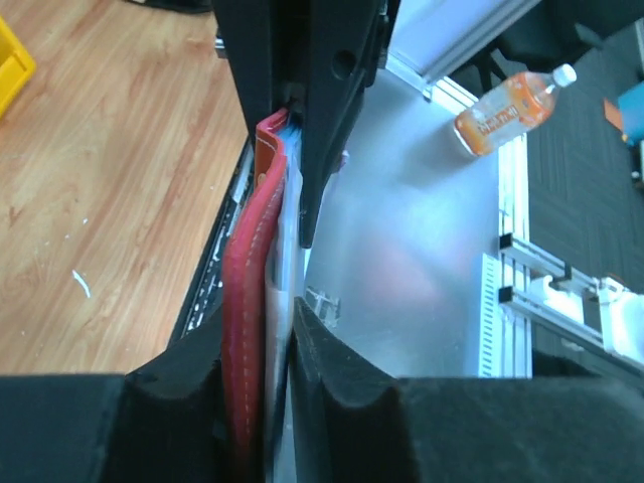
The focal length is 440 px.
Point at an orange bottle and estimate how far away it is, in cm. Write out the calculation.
Location: (514, 108)
Opposite edges: (502, 83), (532, 128)
Size in pixels = √((532 − 502)² + (128 − 83)²) = 54 px
True size ≈ 9.5 cm
Depth = focal length × true size ÷ size in pixels = 440 × 9.5 ÷ 54 = 77.4 cm
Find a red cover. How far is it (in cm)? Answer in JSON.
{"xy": [242, 346], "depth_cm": 9.4}
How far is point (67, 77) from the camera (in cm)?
52.8
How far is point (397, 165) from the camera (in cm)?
74.9
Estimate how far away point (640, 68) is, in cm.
388.1
